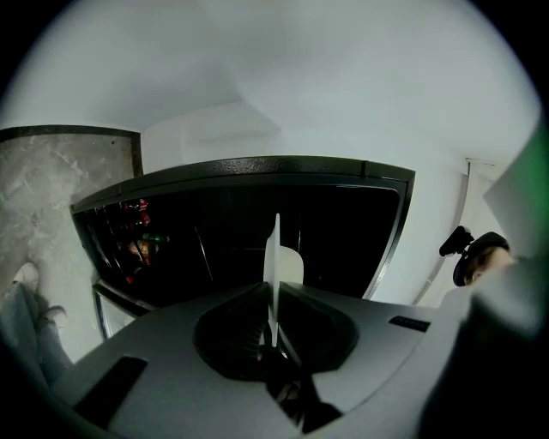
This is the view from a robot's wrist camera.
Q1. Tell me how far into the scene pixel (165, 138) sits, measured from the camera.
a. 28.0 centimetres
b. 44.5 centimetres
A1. b. 44.5 centimetres

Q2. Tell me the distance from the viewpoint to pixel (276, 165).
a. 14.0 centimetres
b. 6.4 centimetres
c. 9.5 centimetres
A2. a. 14.0 centimetres

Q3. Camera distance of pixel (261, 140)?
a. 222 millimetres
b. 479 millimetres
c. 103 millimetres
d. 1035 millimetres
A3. b. 479 millimetres

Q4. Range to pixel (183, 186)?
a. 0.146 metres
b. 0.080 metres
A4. a. 0.146 metres

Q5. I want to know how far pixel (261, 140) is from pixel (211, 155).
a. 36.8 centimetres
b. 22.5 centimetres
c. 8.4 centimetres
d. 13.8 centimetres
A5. b. 22.5 centimetres

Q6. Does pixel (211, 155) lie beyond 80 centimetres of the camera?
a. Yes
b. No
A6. b. No

